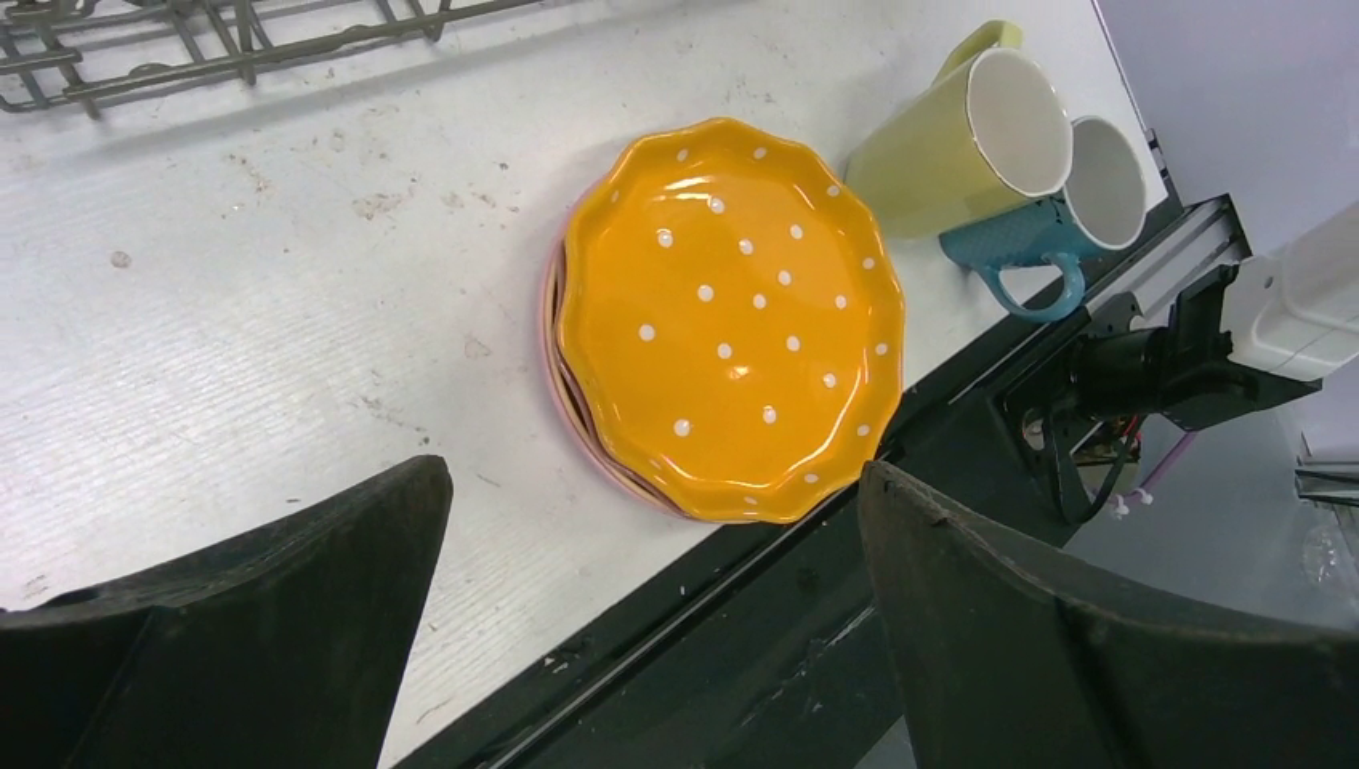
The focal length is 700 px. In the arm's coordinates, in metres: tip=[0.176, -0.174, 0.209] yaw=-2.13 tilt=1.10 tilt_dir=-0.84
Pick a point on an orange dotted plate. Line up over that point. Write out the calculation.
Orange dotted plate: pixel (733, 313)
Spot straight below the gripper: (466, 482)
Error right in the image ≈ 0.115 m
Error up in the image ≈ 0.085 m
Image right, in the arm's axes = (cos(yaw), sin(yaw)) = (cos(-2.13), sin(-2.13)) = (-0.531, -0.848)
Image up, in the arm's axes = (-sin(yaw), cos(yaw)) = (0.848, -0.531)
Move = error right * image right + error up * image up = 0.115 * (-0.531, -0.848) + 0.085 * (0.848, -0.531) = (0.011, -0.143) m
Target = tip + move = (0.176, -0.174) + (0.011, -0.143) = (0.187, -0.317) m
Length of the move = sqrt(0.011^2 + (-0.143)^2) = 0.143 m
Lined up already (within 0.02 m)? 0.143 >= 0.02, so no
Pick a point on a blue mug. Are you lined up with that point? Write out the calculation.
Blue mug: pixel (1082, 223)
Spot straight below the gripper: (466, 482)
Error right in the image ≈ 0.337 m
Error up in the image ≈ 0.159 m
Image right, in the arm's axes = (cos(yaw), sin(yaw)) = (cos(-2.13), sin(-2.13)) = (-0.531, -0.848)
Image up, in the arm's axes = (-sin(yaw), cos(yaw)) = (0.848, -0.531)
Move = error right * image right + error up * image up = 0.337 * (-0.531, -0.848) + 0.159 * (0.848, -0.531) = (-0.044, -0.370) m
Target = tip + move = (0.176, -0.174) + (-0.044, -0.370) = (0.132, -0.544) m
Length of the move = sqrt((-0.044)^2 + (-0.370)^2) = 0.373 m
Lined up (within 0.02 m)? 0.373 >= 0.02, so no
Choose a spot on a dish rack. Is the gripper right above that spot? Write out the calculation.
Dish rack: pixel (40, 36)
Spot straight below the gripper: (466, 482)
Error right in the image ≈ -0.173 m
Error up in the image ≈ 0.170 m
Image right, in the arm's axes = (cos(yaw), sin(yaw)) = (cos(-2.13), sin(-2.13)) = (-0.531, -0.848)
Image up, in the arm's axes = (-sin(yaw), cos(yaw)) = (0.848, -0.531)
Move = error right * image right + error up * image up = -0.173 * (-0.531, -0.848) + 0.170 * (0.848, -0.531) = (0.236, 0.056) m
Target = tip + move = (0.176, -0.174) + (0.236, 0.056) = (0.412, -0.118) m
Length of the move = sqrt(0.236^2 + 0.056^2) = 0.243 m
Lined up (within 0.02 m)? 0.243 >= 0.02, so no
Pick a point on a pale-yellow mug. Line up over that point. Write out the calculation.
Pale-yellow mug: pixel (965, 156)
Spot straight below the gripper: (466, 482)
Error right in the image ≈ 0.219 m
Error up in the image ≈ 0.168 m
Image right, in the arm's axes = (cos(yaw), sin(yaw)) = (cos(-2.13), sin(-2.13)) = (-0.531, -0.848)
Image up, in the arm's axes = (-sin(yaw), cos(yaw)) = (0.848, -0.531)
Move = error right * image right + error up * image up = 0.219 * (-0.531, -0.848) + 0.168 * (0.848, -0.531) = (0.026, -0.275) m
Target = tip + move = (0.176, -0.174) + (0.026, -0.275) = (0.202, -0.449) m
Length of the move = sqrt(0.026^2 + (-0.275)^2) = 0.276 m
Lined up already (within 0.02 m)? 0.276 >= 0.02, so no
